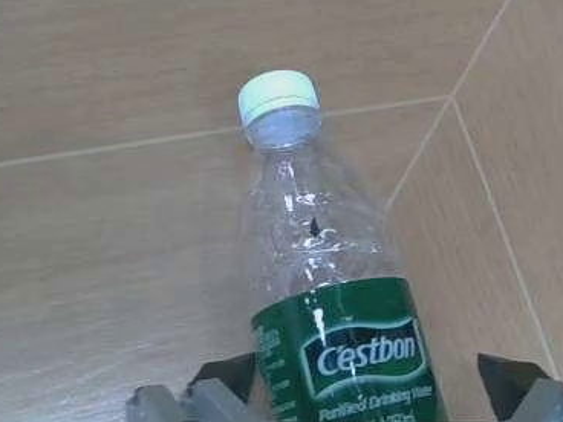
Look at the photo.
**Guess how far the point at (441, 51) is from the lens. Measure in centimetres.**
31.2 centimetres

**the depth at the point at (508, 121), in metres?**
0.299 metres

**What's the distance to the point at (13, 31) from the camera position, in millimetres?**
290 millimetres

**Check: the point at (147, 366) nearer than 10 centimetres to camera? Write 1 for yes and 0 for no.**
0

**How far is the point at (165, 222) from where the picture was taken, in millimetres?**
261 millimetres

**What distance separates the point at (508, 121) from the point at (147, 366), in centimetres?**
20.9 centimetres

